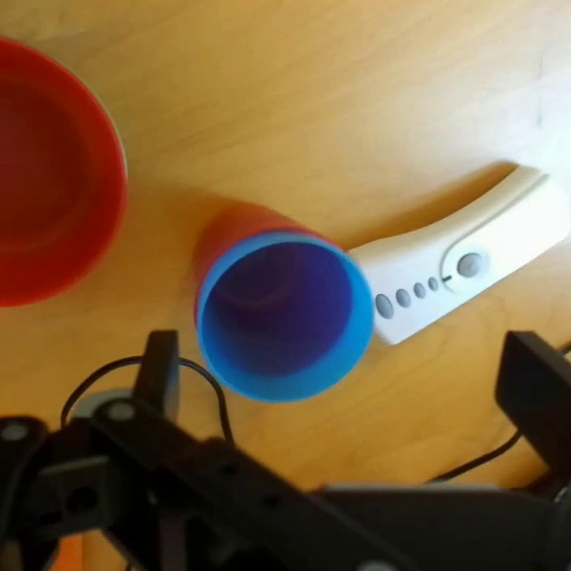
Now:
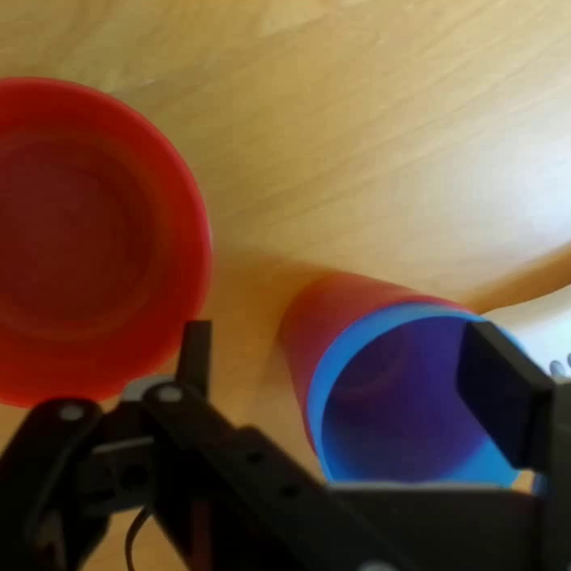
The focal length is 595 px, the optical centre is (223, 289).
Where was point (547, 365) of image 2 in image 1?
[411, 287]
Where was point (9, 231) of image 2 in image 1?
out of view
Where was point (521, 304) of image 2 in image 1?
[397, 236]
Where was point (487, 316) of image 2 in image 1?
[368, 247]
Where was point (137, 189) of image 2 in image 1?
[71, 125]
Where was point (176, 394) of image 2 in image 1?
on the gripper
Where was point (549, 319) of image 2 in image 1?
[415, 250]
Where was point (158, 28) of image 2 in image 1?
out of view
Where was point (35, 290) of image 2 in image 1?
out of view
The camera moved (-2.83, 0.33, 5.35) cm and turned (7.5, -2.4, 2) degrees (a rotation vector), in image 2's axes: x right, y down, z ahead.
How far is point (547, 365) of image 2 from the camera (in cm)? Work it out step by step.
Same point in image 1: (411, 287)
Lens distortion: small
Corrected for the turn = (411, 287) rotated by (-7.5, 2.4, -2) degrees = (442, 359)
Shift in x = 442 − 547 = -105 px
Pixels from centre = 442 − 223 = 219 px
Depth = (focal length × move right − pixels from centre × move ahead) ÷ shift = (595 × (-2.83) − 219 × 5.35) ÷ (-105) = (-1683.85 − 1171.65) ÷ (-105) = -2855.5 ÷ (-105) = 27.2 cm
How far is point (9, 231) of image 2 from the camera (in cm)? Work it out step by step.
Same point in image 1: out of view, so can't triangulate
Estimated depth ≈ 25.5 cm
